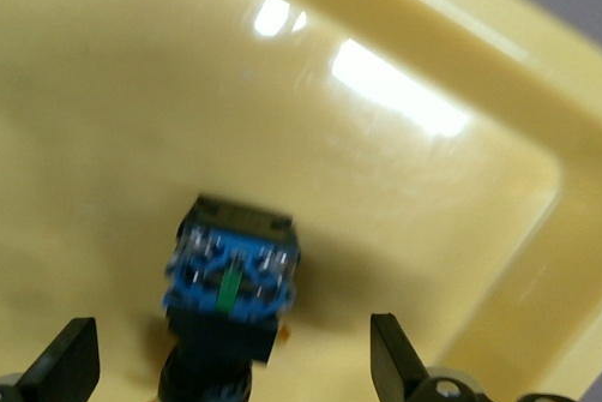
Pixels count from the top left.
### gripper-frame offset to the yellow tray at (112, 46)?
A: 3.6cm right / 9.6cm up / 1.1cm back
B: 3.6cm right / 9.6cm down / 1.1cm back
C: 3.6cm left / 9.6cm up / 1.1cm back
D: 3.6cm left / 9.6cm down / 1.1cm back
C

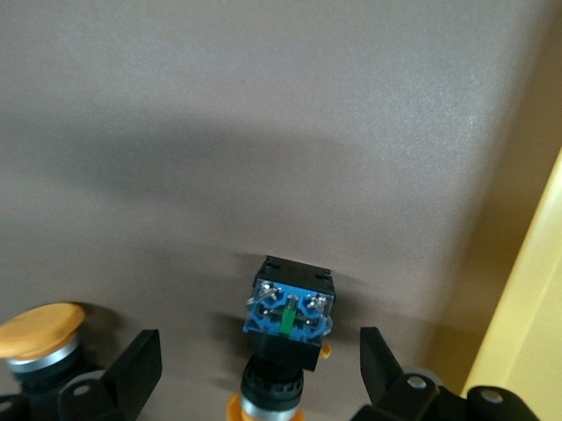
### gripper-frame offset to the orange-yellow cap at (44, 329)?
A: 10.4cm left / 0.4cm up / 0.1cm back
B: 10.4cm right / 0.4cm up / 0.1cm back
A

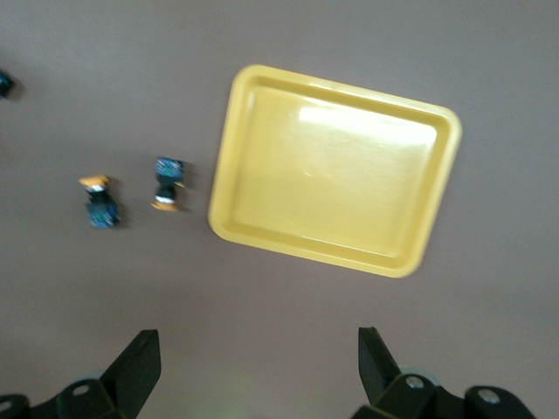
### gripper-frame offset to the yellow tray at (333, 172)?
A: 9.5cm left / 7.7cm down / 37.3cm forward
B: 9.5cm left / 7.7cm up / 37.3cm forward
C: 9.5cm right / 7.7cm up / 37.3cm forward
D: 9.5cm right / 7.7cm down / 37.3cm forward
C

